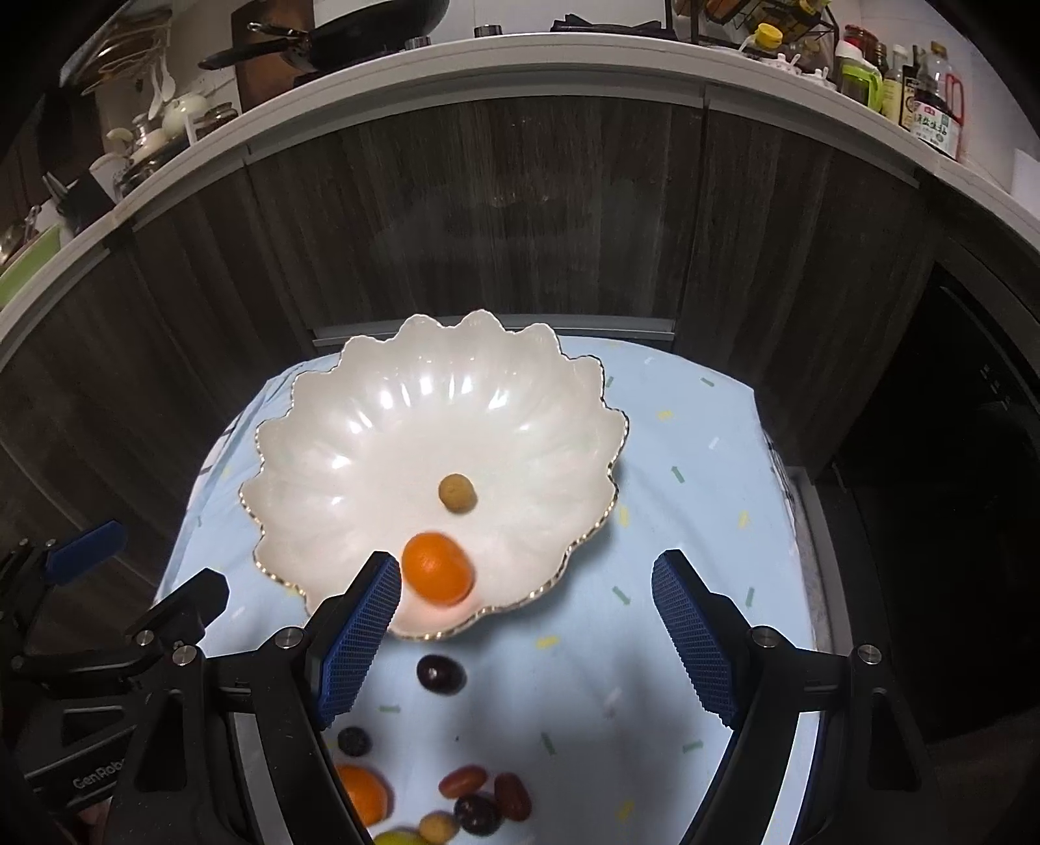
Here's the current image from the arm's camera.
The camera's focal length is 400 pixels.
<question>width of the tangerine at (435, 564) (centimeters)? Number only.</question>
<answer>4.9</answer>
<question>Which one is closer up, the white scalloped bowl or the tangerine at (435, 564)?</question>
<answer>tangerine</answer>
